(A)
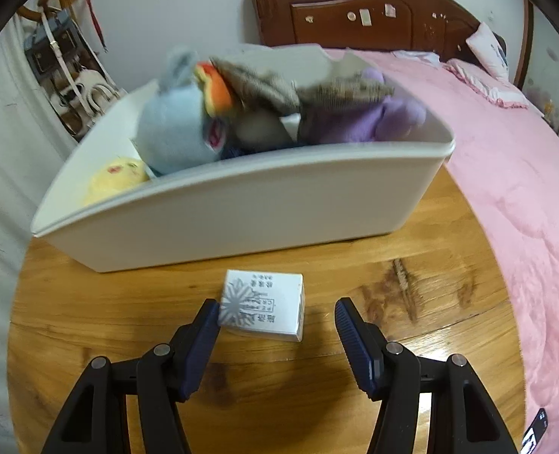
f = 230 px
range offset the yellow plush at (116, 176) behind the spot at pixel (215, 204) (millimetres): 58
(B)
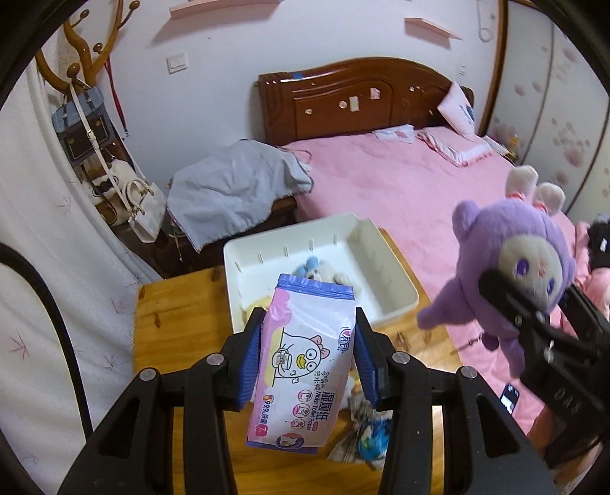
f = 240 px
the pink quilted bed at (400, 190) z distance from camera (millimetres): 873
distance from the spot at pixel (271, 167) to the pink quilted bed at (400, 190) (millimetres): 521
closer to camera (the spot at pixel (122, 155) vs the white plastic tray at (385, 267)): white plastic tray at (385, 267)
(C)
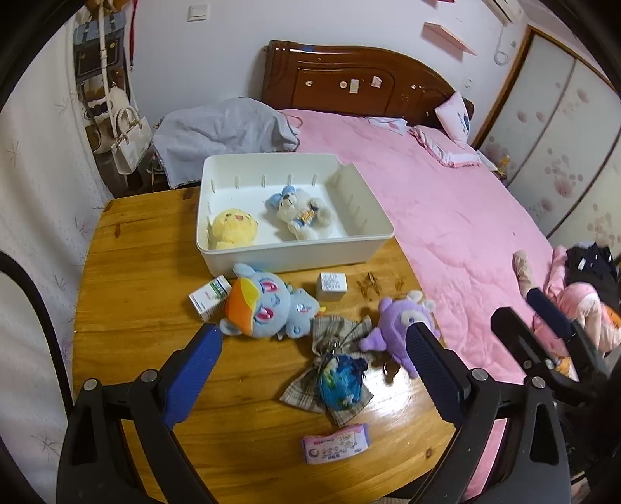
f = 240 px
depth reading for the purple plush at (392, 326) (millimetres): 320
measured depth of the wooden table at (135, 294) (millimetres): 311
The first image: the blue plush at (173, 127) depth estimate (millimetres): 118
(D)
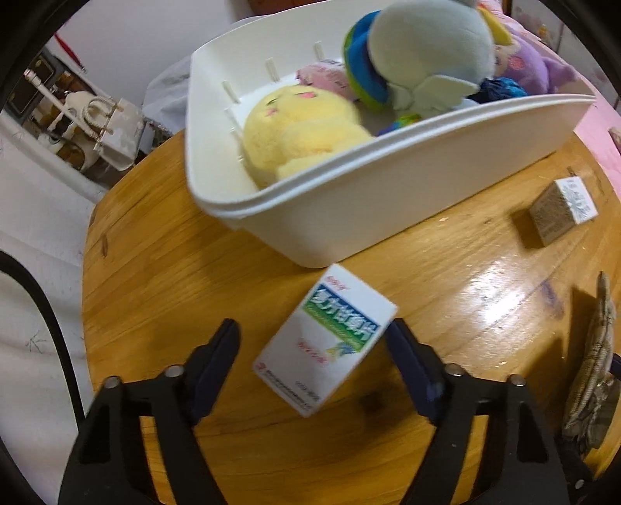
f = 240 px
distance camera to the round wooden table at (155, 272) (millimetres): 171
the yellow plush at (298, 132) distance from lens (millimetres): 102
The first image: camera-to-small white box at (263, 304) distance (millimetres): 107
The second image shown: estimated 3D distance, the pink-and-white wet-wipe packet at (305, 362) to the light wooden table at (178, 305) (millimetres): 471
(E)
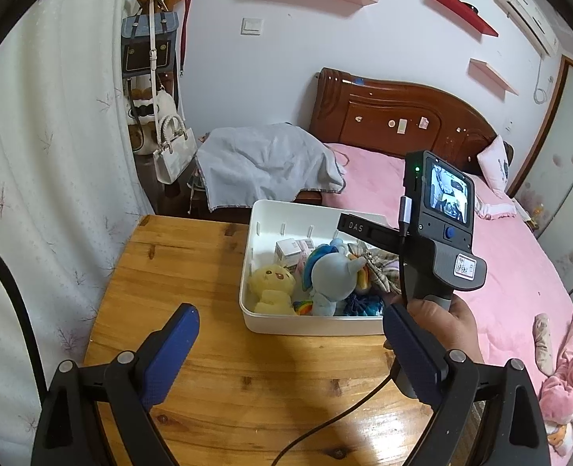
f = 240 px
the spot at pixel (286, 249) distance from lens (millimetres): 422
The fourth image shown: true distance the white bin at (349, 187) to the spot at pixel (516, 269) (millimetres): 128
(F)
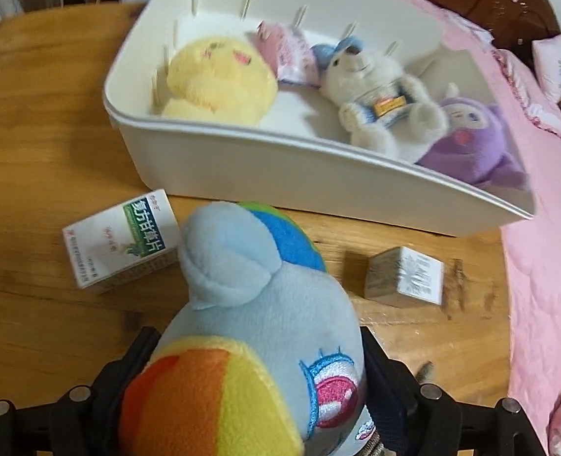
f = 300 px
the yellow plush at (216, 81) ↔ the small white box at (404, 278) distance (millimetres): 164
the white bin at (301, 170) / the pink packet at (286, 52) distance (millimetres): 151
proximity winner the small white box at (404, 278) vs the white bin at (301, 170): white bin
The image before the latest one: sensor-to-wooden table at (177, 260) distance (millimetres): 442
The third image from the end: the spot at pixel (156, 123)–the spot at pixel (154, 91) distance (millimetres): 179
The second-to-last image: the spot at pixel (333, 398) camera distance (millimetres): 303
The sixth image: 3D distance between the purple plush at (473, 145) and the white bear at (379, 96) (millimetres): 87
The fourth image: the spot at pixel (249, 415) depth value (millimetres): 120
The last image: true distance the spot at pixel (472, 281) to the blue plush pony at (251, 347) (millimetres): 271
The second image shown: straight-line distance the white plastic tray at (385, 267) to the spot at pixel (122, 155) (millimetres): 935
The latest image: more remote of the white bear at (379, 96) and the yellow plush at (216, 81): white bear
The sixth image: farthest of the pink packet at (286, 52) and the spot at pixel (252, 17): spot at pixel (252, 17)
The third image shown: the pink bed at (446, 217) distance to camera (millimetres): 836
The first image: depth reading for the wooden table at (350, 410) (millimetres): 100
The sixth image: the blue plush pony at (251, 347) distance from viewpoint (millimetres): 67
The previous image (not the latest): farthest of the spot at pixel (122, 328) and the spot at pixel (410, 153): spot at pixel (122, 328)
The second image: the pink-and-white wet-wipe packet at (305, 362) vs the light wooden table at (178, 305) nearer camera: pink-and-white wet-wipe packet
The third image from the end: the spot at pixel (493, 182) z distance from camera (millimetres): 125
